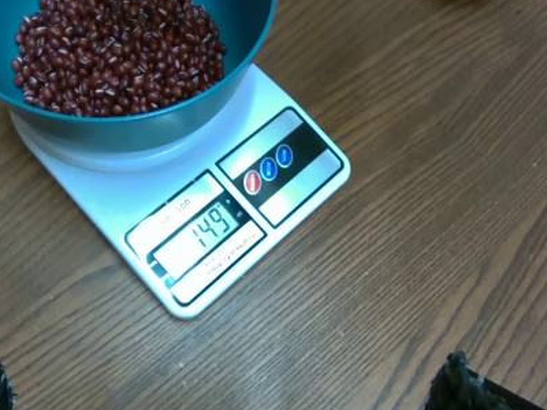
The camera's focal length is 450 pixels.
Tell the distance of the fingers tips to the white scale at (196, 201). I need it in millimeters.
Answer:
Roughly 184 millimeters.
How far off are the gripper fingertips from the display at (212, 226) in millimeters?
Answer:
177 millimeters, roughly.
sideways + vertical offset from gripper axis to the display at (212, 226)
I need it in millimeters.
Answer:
Move the gripper 9 millimeters left and 45 millimeters down.
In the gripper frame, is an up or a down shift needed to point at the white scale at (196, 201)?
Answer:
Shift down.
